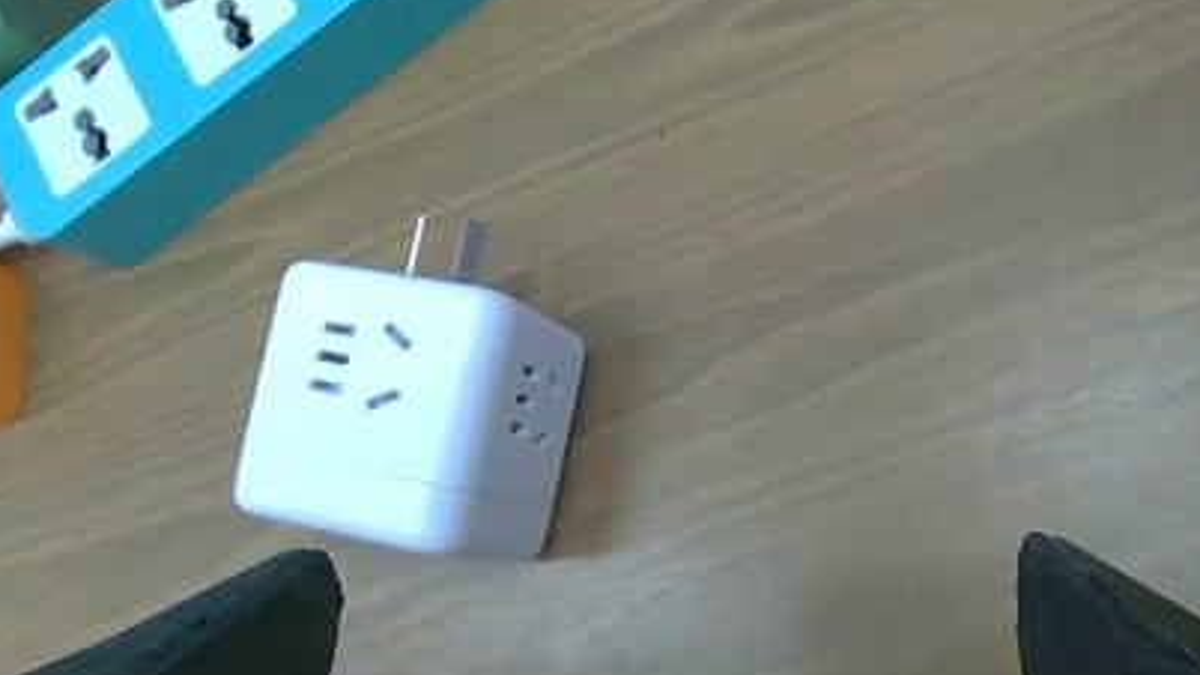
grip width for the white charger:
7.0 cm
